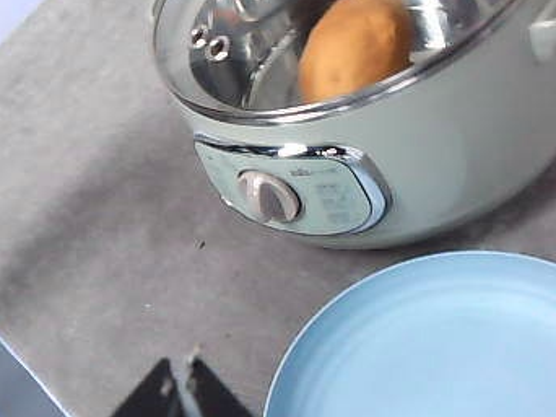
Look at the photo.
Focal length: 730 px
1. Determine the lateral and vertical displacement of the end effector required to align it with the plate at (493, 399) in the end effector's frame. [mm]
158 millimetres to the right; 139 millimetres down
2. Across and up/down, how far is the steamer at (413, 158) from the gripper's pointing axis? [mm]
120 millimetres to the right; 27 millimetres down
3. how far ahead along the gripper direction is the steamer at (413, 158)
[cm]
24.9 centimetres
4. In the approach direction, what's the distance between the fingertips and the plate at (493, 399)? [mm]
200 millimetres
